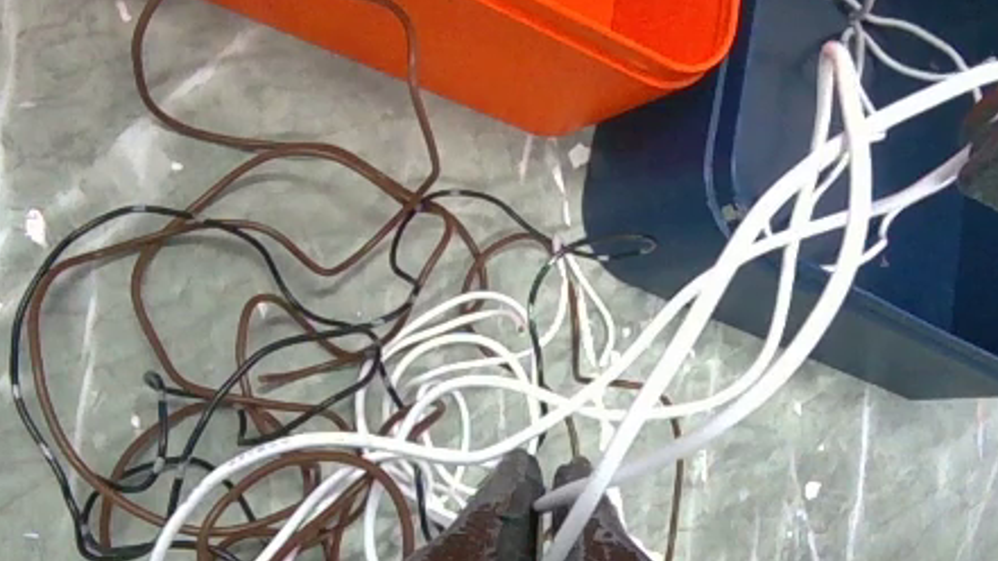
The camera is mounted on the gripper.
Which side of centre, left or right, is the only one the part of the dark blue tray at x=723, y=127 is present in?
=> right
Taking max over x of the image's centre point and the dark blue tray at x=723, y=127, which would be picked, the object or the centre?
=> the object
